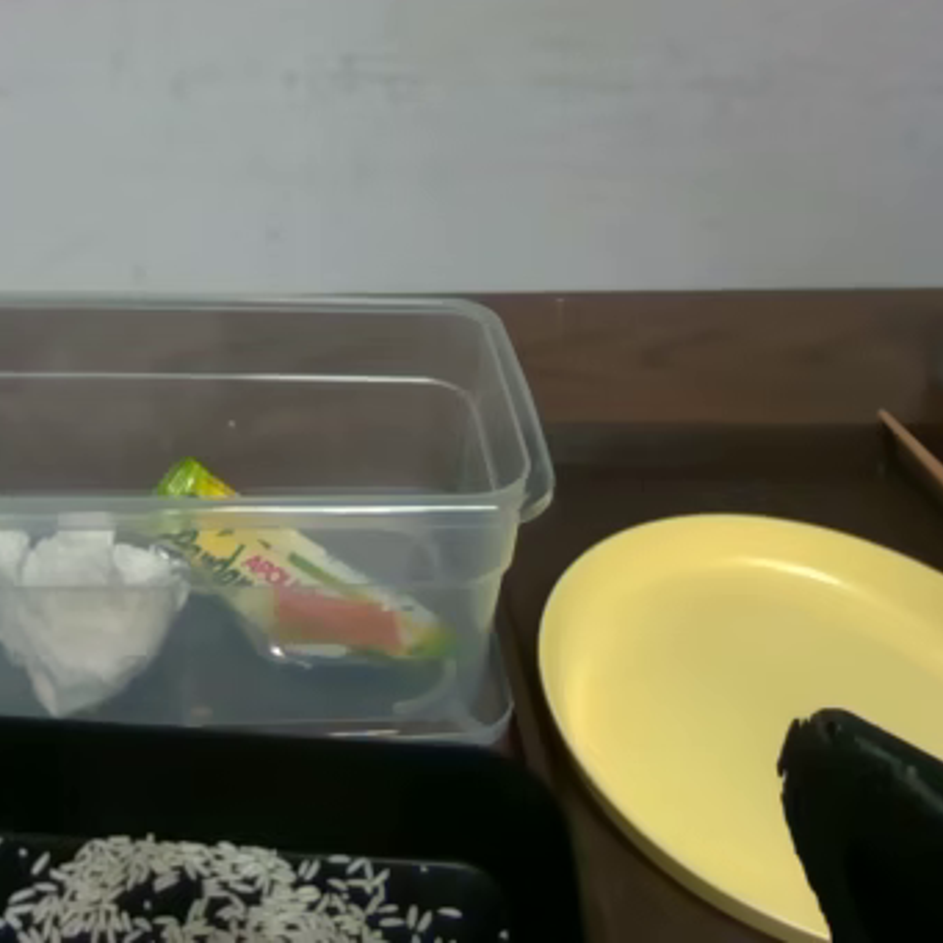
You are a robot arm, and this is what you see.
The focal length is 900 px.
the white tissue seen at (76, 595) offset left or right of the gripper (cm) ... left 9
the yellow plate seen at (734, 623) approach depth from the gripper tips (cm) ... 21
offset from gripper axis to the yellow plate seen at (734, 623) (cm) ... right 14 and down 14
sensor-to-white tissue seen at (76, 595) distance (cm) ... 26
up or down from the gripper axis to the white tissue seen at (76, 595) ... down
